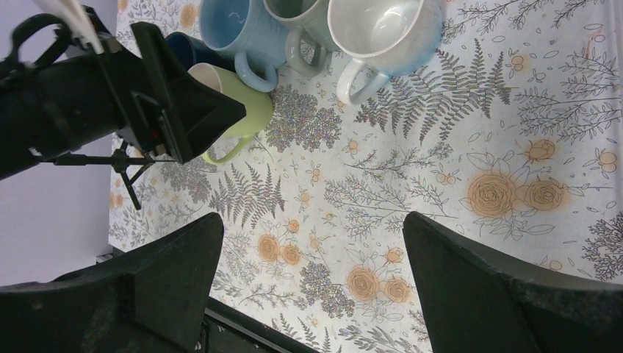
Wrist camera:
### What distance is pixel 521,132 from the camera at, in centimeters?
Approximately 28.4 centimeters

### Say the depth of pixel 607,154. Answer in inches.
Approximately 10.0 inches

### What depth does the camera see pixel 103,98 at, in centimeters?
Approximately 21.3 centimeters

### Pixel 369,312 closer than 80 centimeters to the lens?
Yes

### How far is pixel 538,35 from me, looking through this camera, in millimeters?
Approximately 276 millimeters

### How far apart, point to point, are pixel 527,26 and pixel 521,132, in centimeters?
Approximately 9.3 centimeters

